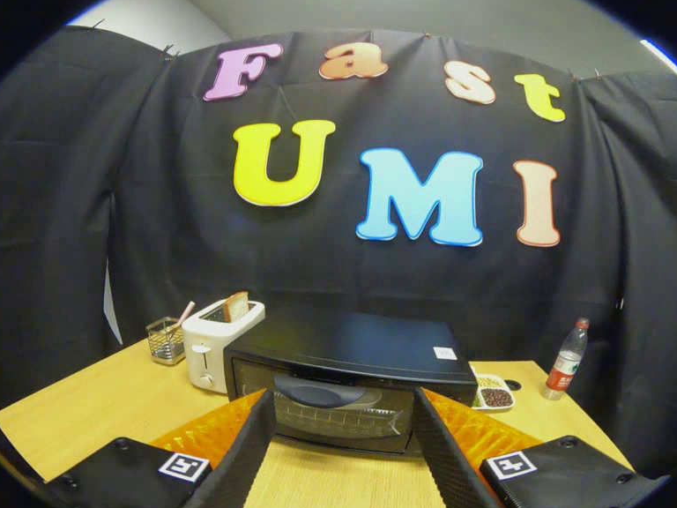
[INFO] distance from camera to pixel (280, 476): 25.8 cm.
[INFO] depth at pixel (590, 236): 71.6 cm.
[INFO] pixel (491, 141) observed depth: 78.3 cm.
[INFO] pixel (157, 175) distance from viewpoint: 89.3 cm.
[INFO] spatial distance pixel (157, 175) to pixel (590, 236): 156.8 cm.
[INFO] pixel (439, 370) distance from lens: 31.6 cm.
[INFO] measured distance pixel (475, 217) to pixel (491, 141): 31.4 cm.
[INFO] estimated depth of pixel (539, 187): 75.9 cm.
